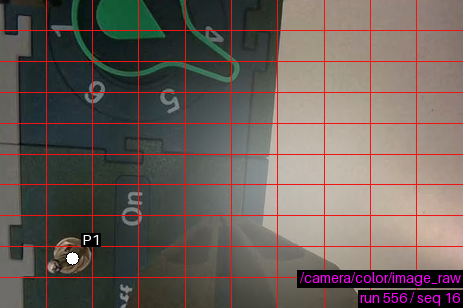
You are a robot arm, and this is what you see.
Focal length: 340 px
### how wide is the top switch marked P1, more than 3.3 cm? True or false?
false

